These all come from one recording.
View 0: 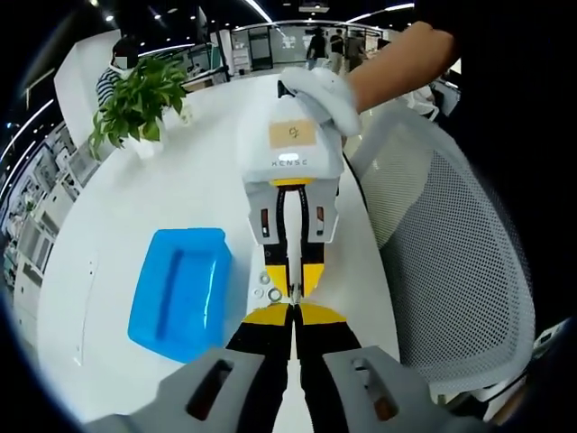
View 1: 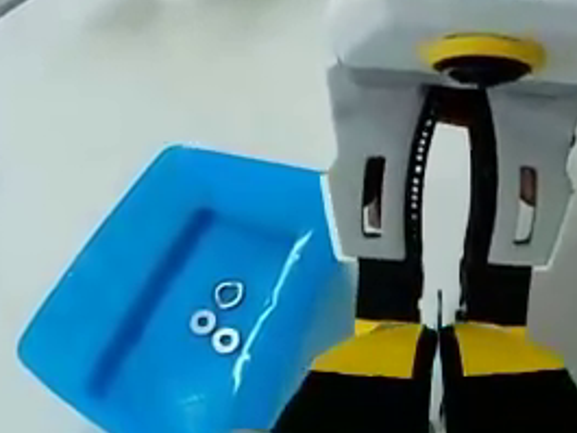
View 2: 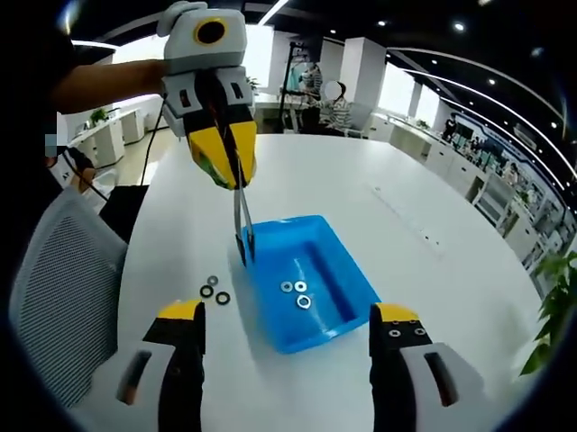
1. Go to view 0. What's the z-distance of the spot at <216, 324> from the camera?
approx. 180 millimetres
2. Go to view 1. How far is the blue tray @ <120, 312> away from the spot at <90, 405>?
approx. 68 millimetres
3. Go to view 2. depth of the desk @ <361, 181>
approx. 517 millimetres
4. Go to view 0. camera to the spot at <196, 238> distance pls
approx. 239 millimetres
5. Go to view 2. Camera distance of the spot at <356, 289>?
approx. 212 millimetres
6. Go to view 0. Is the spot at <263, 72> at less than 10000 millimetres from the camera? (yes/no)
yes
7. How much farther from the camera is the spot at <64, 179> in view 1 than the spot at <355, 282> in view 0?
155 millimetres
